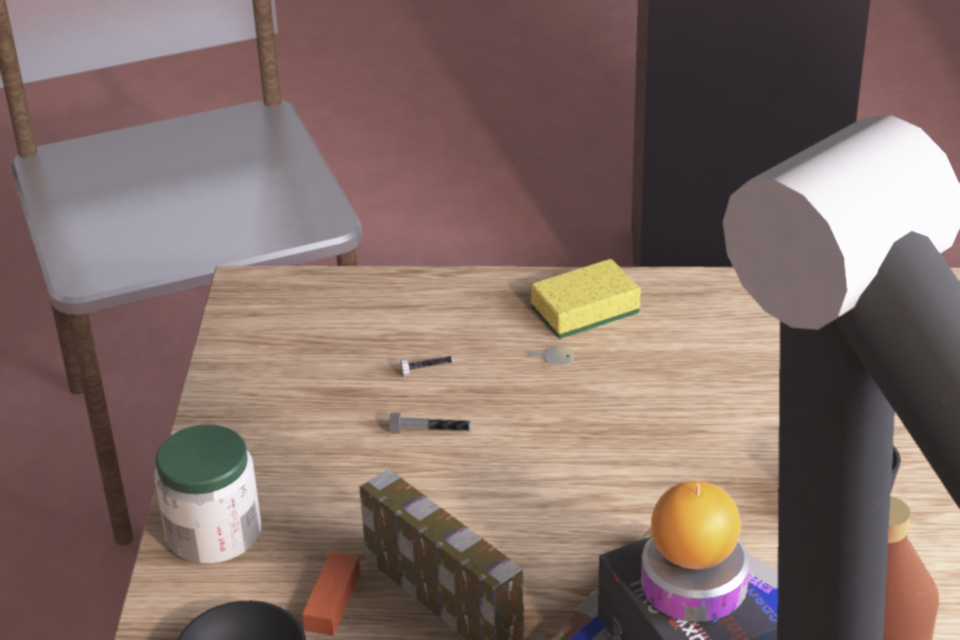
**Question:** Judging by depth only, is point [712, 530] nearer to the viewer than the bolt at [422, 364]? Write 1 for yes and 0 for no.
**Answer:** 1

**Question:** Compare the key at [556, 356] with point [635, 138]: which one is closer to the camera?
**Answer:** the key at [556, 356]

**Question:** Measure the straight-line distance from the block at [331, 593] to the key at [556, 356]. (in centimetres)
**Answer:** 41 cm

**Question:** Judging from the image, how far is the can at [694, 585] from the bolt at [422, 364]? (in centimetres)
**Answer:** 52 cm

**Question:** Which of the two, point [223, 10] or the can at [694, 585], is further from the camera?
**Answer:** point [223, 10]

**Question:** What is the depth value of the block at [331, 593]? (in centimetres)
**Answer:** 157 cm

